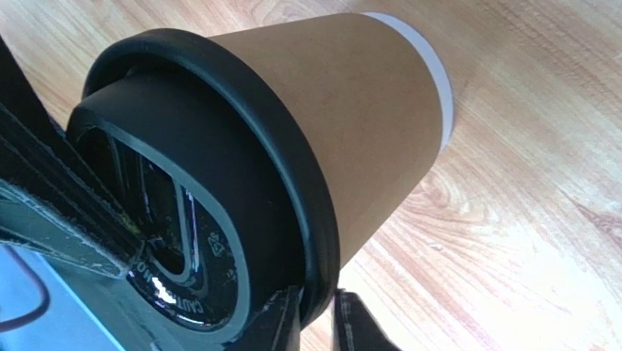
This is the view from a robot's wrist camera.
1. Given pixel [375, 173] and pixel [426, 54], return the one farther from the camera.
pixel [426, 54]
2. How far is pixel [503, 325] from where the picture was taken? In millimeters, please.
~229 millimetres
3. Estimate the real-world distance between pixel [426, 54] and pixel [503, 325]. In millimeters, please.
~108 millimetres
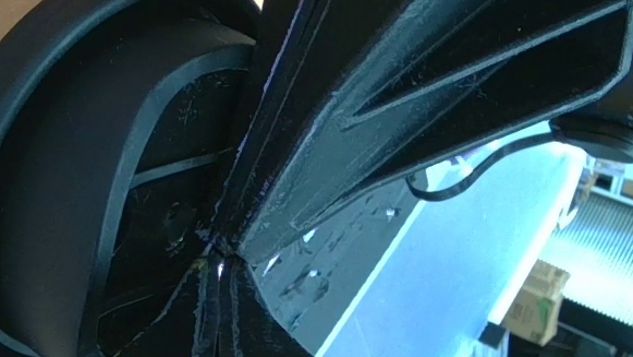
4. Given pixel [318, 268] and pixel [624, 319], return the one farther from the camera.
pixel [624, 319]
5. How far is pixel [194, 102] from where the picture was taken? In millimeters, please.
~118 millimetres
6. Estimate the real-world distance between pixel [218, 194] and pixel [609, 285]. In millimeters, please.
~4443 millimetres
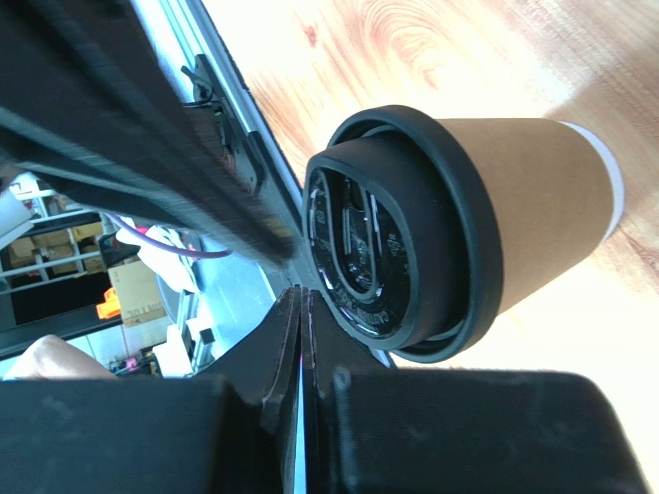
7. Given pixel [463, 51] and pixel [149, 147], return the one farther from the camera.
pixel [463, 51]
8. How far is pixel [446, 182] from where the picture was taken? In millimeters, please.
~121 millimetres
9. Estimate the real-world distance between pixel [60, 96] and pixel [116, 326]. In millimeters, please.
~4342 millimetres
